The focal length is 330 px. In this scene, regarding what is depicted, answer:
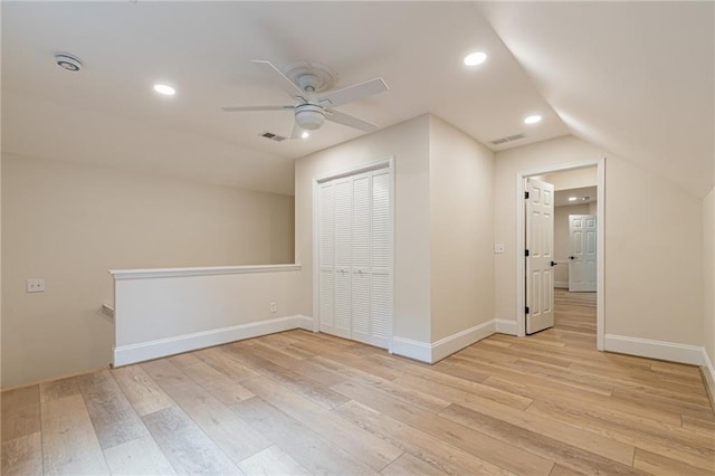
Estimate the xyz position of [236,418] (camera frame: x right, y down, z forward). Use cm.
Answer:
(-80, 119, 219)

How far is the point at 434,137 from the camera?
3.38 m

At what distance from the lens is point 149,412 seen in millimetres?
2262

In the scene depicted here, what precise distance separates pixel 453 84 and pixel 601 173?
220 cm

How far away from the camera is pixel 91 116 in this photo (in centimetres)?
338

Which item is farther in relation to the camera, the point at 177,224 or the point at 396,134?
the point at 177,224

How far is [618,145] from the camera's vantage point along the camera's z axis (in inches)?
117

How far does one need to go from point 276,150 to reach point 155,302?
239 centimetres

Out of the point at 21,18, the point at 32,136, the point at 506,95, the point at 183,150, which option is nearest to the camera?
the point at 21,18

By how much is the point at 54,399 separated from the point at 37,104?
2634mm

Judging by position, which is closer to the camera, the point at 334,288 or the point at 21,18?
the point at 21,18

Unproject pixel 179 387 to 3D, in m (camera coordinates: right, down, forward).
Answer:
(-1.45, 1.21, 2.69)

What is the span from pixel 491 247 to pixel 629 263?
4.68 feet

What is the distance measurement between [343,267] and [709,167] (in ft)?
10.9

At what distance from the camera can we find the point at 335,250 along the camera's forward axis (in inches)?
170

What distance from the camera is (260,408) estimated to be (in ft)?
7.64

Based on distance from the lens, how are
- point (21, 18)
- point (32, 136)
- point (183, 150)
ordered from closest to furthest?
point (21, 18), point (32, 136), point (183, 150)

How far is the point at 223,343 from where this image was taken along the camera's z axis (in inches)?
154

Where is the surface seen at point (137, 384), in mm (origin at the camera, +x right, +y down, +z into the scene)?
(-1811, 1212, 2732)

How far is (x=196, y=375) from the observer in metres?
2.93

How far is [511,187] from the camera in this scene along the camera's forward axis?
14.3 ft

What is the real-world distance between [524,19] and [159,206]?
483 cm

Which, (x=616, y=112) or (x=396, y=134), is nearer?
(x=616, y=112)
